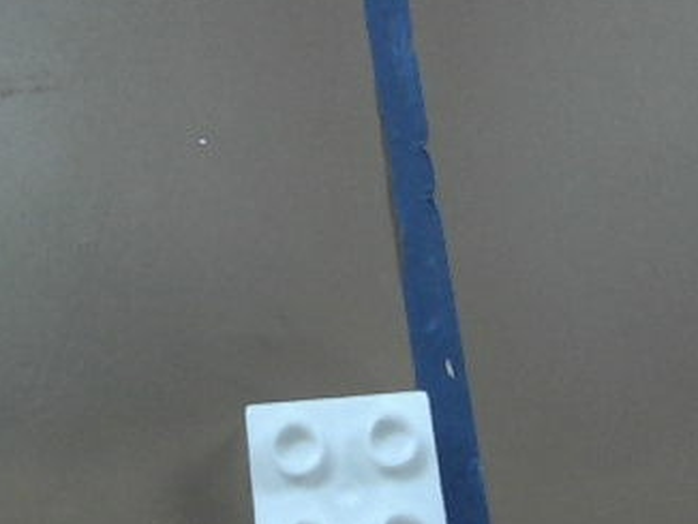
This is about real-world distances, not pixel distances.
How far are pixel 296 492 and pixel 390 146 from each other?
0.255 feet

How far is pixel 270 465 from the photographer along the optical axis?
169 millimetres

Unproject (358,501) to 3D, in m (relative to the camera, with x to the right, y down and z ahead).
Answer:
(0.001, 0.040, 0.169)

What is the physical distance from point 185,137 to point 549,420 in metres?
0.09

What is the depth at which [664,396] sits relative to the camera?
203 mm

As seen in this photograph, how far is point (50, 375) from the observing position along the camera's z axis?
18.8 cm

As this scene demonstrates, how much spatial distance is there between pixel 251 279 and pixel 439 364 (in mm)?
40

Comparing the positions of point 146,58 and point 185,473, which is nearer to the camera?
point 185,473

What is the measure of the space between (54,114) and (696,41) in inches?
5.50

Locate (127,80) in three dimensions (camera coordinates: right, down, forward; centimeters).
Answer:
(-4.7, -3.9, 20.7)

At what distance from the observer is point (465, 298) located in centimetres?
20.3

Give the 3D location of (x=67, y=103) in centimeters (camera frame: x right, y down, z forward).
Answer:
(-5.9, -3.3, 20.4)

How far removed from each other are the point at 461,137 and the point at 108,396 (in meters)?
0.09

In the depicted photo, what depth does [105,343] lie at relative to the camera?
0.19 metres

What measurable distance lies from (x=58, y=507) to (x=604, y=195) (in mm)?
126

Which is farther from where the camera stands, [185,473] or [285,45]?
[285,45]

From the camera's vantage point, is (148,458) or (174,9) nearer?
(148,458)

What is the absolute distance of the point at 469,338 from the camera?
201mm

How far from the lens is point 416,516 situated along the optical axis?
0.555ft

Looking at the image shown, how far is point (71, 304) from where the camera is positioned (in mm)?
192

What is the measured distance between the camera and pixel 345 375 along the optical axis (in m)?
0.20
